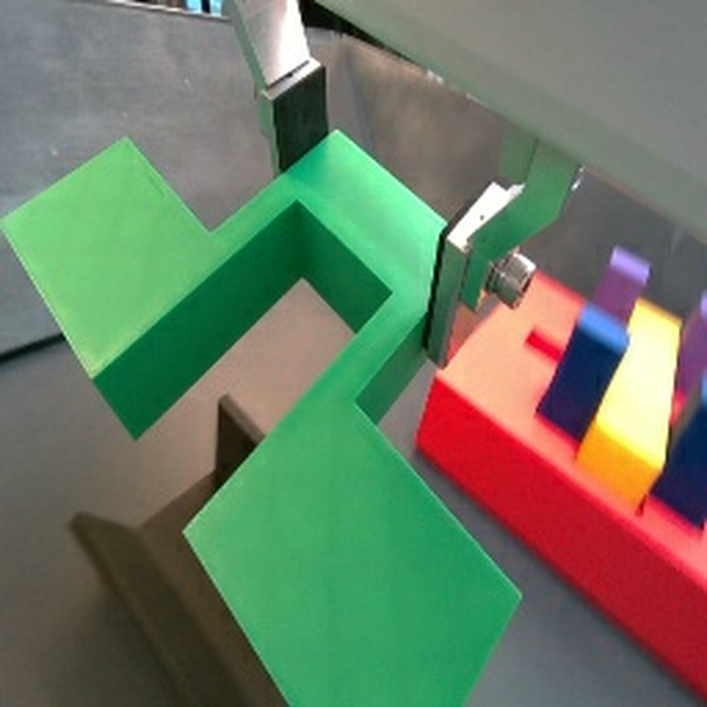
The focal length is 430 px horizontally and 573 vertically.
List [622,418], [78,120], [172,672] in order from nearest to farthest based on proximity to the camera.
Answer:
[172,672]
[622,418]
[78,120]

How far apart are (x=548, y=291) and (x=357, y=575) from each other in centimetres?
41.4

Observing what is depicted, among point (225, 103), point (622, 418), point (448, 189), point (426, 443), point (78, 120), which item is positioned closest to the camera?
point (622, 418)

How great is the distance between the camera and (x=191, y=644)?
184mm

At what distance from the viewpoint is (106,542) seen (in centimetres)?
18.9

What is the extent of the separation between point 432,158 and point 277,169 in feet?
1.62

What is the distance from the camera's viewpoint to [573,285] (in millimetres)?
514

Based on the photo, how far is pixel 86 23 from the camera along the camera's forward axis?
35.1 centimetres

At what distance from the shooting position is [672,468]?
25.2 cm

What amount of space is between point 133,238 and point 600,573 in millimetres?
283

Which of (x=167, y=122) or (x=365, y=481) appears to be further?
(x=167, y=122)

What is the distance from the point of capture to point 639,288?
0.35 meters

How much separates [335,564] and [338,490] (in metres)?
0.01

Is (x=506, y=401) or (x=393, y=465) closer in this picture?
(x=393, y=465)

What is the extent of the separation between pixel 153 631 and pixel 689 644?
0.912 ft

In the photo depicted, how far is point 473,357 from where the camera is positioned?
324mm

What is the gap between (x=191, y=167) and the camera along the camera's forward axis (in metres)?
0.40

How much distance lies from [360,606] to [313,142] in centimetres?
11.1

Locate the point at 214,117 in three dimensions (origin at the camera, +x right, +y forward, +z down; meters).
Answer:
(-0.133, 0.434, -0.179)

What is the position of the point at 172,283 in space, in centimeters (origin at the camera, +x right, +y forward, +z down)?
(-4.8, 12.0, -1.5)

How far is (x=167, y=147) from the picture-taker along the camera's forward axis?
389 mm

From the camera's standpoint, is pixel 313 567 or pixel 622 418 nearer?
pixel 313 567

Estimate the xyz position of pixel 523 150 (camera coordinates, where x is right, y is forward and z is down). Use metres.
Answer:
(0.038, 0.092, -0.032)
